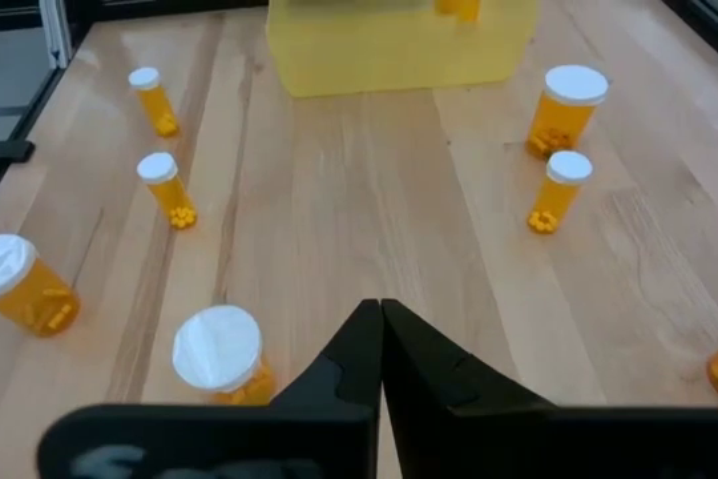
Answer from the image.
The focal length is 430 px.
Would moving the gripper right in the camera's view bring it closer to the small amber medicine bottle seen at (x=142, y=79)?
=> no
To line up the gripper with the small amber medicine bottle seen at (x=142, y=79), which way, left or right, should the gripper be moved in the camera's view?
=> left
